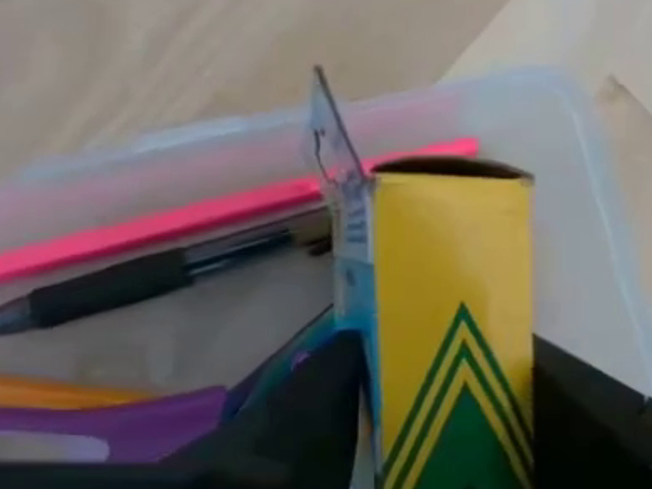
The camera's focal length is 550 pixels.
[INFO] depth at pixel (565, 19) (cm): 19
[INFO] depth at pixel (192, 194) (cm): 16
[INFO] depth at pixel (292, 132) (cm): 17
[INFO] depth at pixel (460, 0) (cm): 19
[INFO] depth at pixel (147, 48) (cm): 17
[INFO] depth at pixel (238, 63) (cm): 17
